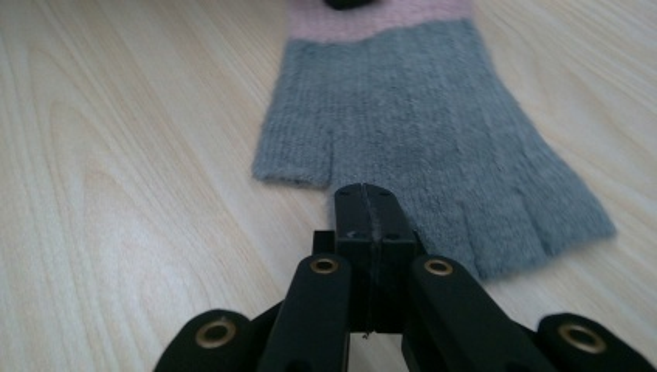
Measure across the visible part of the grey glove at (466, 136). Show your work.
Actual size ≈ 13.5 cm
Opposite edges: (284, 54), (591, 193)
Apparent size = √((591 − 284)² + (193 − 54)²) = 337 px
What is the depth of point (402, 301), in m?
0.073
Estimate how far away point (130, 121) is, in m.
0.141
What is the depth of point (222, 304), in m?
0.110
